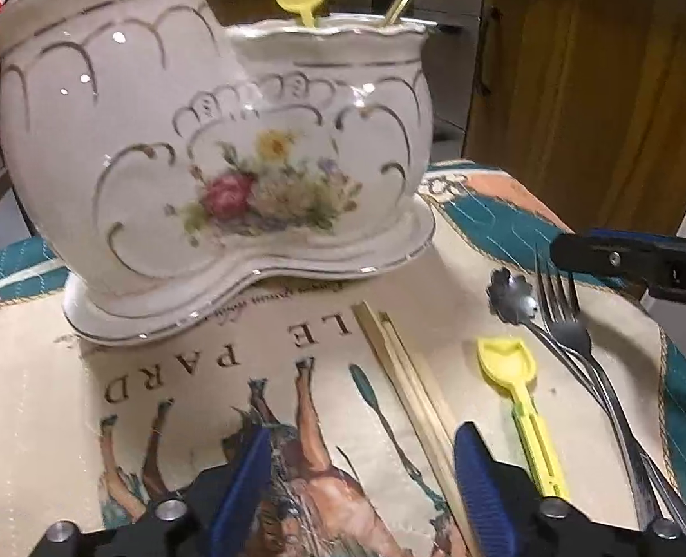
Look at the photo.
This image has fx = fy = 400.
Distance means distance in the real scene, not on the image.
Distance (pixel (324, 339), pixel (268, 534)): 8.3 cm.
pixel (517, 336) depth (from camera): 16.5 cm.
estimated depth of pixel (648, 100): 30.1 cm.
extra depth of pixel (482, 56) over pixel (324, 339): 35.5 cm.
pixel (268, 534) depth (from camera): 10.0 cm.
